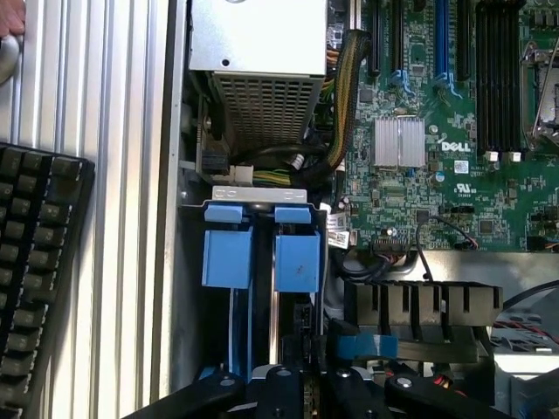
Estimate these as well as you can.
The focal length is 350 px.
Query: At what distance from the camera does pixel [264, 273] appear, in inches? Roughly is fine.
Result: about 7 in
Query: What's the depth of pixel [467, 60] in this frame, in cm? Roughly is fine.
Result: about 31 cm
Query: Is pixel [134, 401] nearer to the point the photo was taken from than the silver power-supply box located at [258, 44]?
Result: no
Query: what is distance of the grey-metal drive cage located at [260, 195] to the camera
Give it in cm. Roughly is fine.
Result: about 16 cm
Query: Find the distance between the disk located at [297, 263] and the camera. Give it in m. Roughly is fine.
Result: about 0.16 m
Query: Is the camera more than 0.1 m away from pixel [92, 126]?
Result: yes
